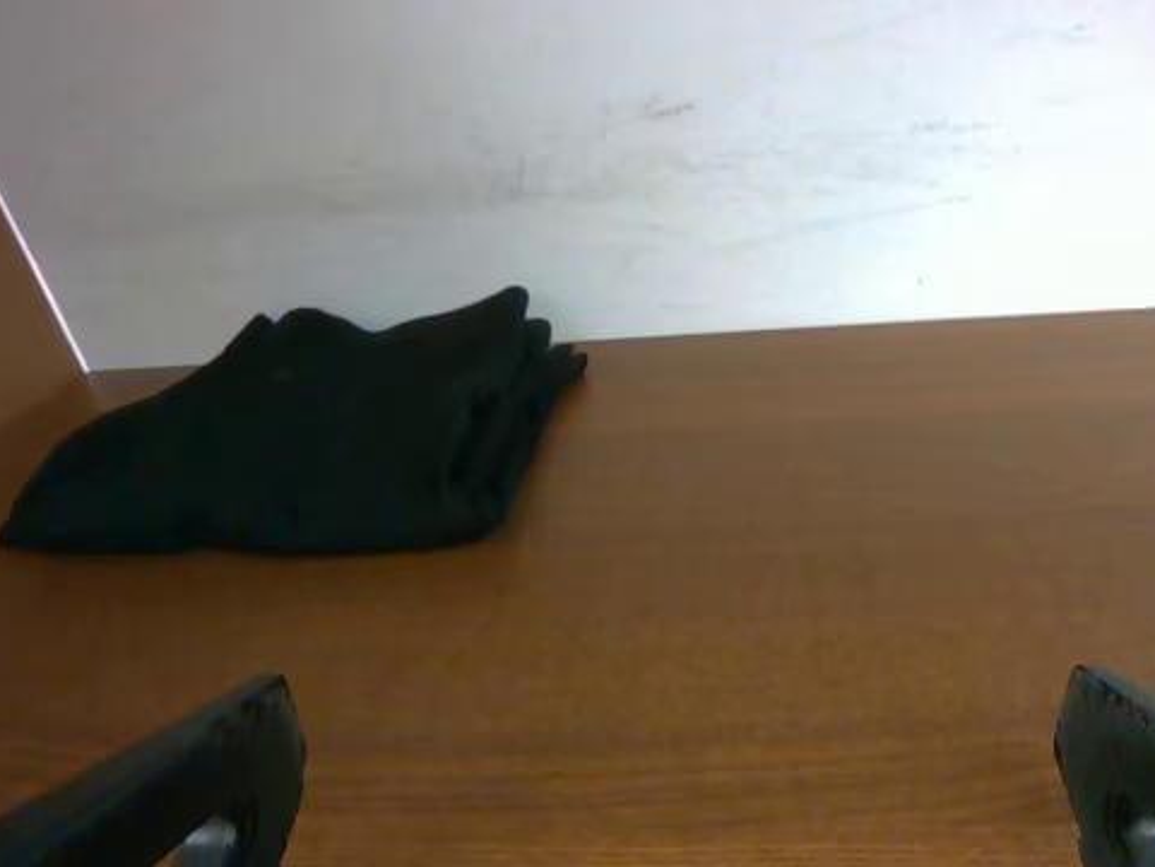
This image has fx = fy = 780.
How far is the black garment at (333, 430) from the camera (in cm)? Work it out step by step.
Physical span ≈ 30.5 cm
Edge pixels: (46, 458), (552, 410)
Span in pixels = √((552 - 46)² + (458 - 410)²) = 508 px
Depth = focal length × physical span / span in pixels = 780 × 30.5 / 508 = 46.8 cm
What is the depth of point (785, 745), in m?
0.29
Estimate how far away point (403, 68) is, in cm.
54.1
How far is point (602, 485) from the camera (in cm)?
45.5
